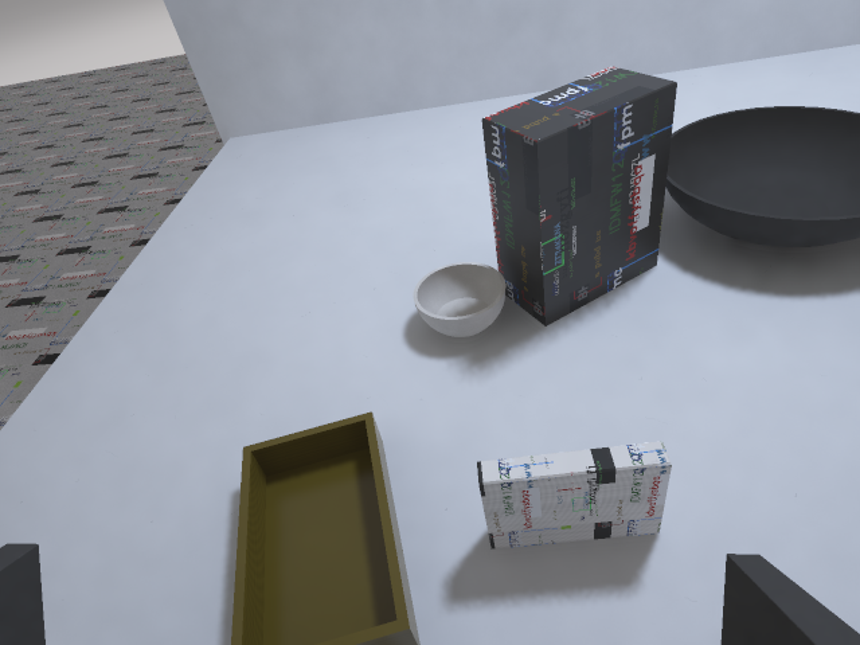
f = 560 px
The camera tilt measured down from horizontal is 40 deg.
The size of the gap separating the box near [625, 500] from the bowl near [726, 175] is 19 cm.
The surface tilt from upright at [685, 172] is 43 deg.
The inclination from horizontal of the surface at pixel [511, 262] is 90 deg.
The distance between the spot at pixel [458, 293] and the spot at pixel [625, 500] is 20 cm.
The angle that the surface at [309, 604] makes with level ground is 0 deg.
